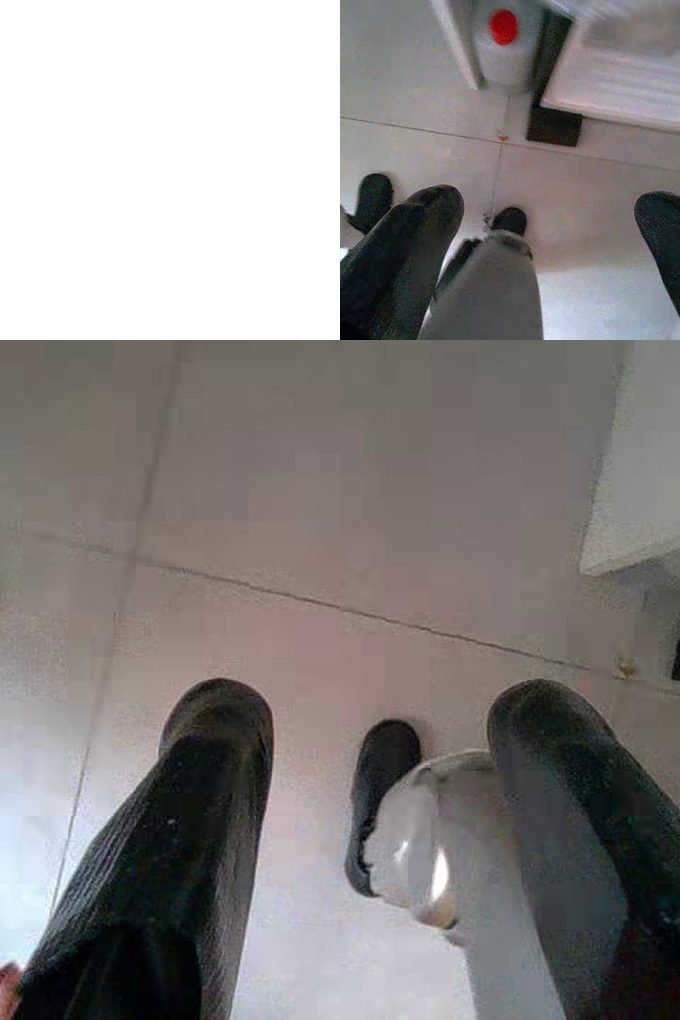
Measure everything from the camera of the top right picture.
How far into the scene is the red cap at (503, 29), counting from the camera?
(A) 251 millimeters (B) 391 millimeters
B
From where this photo was taken, how far away is the spot at pixel (463, 144)?
(A) 629 millimeters (B) 4066 millimeters (C) 2183 millimeters (D) 1172 millimeters
A
In the actual world, the spot at pixel (414, 97) is how far from the spot at pixel (452, 160)?
(A) 159 millimeters (B) 631 millimeters (C) 80 millimeters (D) 317 millimeters
A
distance camera the spot at pixel (620, 73)
(A) 259 millimeters (B) 130 millimeters (C) 65 millimeters (D) 516 millimeters
D
the depth at the spot at pixel (538, 216)?
(A) 1296 millimeters (B) 5611 millimeters (C) 2696 millimeters (D) 623 millimeters
D
What depth would a depth sensor at the camera report for the spot at pixel (488, 17)?
(A) 392 millimeters (B) 232 millimeters (C) 1125 millimeters (D) 664 millimeters
A
Kindly provide the distance between the spot at pixel (538, 216) and the red cap at (503, 29).
(A) 754 millimeters (B) 381 millimeters (C) 193 millimeters
B
